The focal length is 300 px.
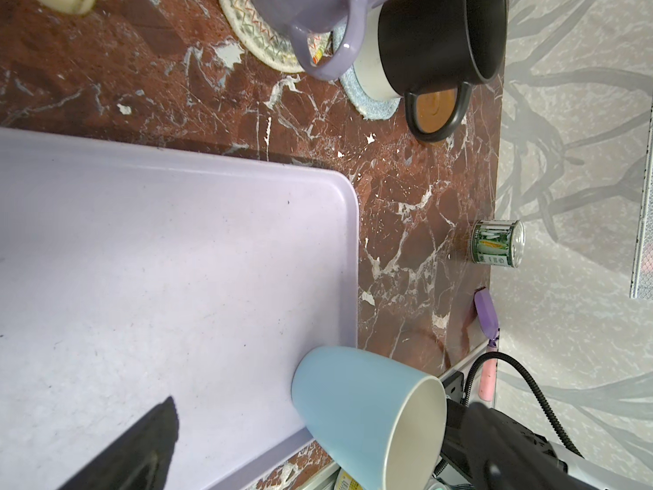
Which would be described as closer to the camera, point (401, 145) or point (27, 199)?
point (27, 199)

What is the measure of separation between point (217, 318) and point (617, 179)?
0.690 meters

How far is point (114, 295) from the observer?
0.159 meters

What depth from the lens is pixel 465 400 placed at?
1.696ft

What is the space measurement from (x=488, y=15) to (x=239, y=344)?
1.050ft

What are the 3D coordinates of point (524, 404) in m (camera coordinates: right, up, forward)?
(0.427, -0.324, 0.650)

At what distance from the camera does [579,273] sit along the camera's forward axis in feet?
1.892

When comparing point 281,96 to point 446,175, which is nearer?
point 281,96

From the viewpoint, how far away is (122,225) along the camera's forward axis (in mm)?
159

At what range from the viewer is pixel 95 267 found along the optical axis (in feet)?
0.498

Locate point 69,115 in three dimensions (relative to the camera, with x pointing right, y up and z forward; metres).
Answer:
(-0.127, 0.060, 0.144)

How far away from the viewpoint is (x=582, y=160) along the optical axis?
0.566m

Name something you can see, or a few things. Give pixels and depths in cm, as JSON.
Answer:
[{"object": "light blue cup", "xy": [360, 412], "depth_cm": 19.2}]

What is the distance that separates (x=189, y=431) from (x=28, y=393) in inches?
3.58

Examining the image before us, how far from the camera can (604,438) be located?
22.15 inches

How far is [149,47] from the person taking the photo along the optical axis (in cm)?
16.6

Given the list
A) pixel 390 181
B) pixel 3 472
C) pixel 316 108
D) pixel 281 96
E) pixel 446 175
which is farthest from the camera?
pixel 446 175

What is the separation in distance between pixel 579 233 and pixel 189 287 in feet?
2.246
